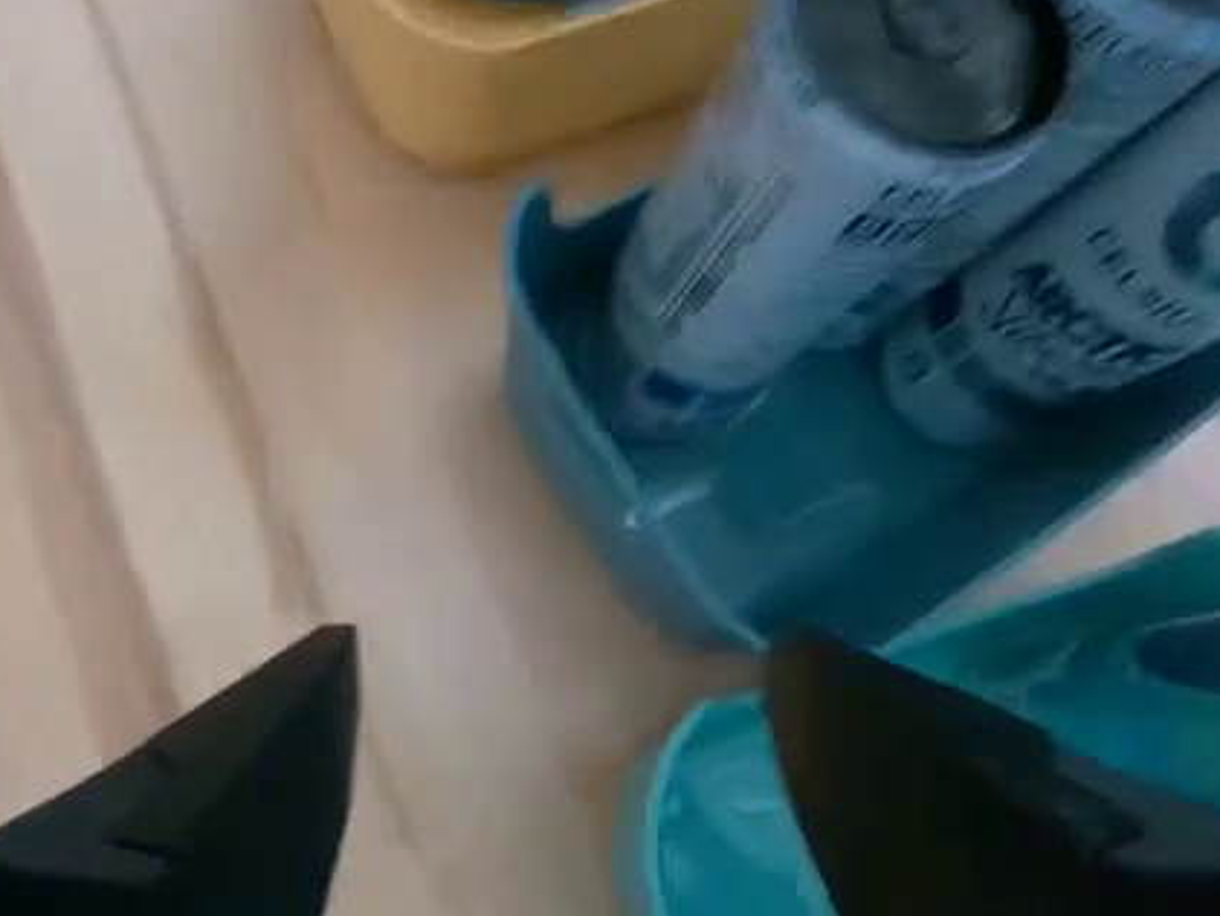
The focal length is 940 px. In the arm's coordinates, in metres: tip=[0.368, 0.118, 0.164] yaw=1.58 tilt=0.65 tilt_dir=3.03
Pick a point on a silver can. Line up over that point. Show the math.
Silver can: at (1163, 24)
Where the gripper would land: (456, 728)
Error right in the picture ≈ 0.129 m
Error up in the picture ≈ 0.130 m
Picture right, in the arm's axes = (cos(yaw), sin(yaw)) = (cos(1.58), sin(1.58)) = (-0.009, 1.000)
Picture up, in the arm's axes = (-sin(yaw), cos(yaw)) = (-1.000, -0.009)
Move = error right × picture right + error up × picture up = 0.129 × (-0.009, 1.000) + 0.130 × (-1.000, -0.009) = (-0.131, 0.128) m
New position = tip + move = (0.368, 0.118) + (-0.131, 0.128) = (0.237, 0.246) m
Distance to move = √((-0.131)² + 0.128²) = 0.183 m
Lined up already (within 0.02 m)? 0.183 ≥ 0.02, so no
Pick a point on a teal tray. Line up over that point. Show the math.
Teal tray: at (824, 523)
Where the gripper would land: (456, 728)
Error right in the picture ≈ 0.121 m
Error up in the picture ≈ 0.066 m
Picture right, in the arm's axes = (cos(yaw), sin(yaw)) = (cos(1.58), sin(1.58)) = (-0.009, 1.000)
Picture up, in the arm's axes = (-sin(yaw), cos(yaw)) = (-1.000, -0.009)
Move = error right × picture right + error up × picture up = 0.121 × (-0.009, 1.000) + 0.066 × (-1.000, -0.009) = (-0.067, 0.120) m
New position = tip + move = (0.368, 0.118) + (-0.067, 0.120) = (0.301, 0.238) m
Distance to move = √((-0.067)² + 0.120²) = 0.137 m
Lined up already (within 0.02 m)? 0.137 ≥ 0.02, so no
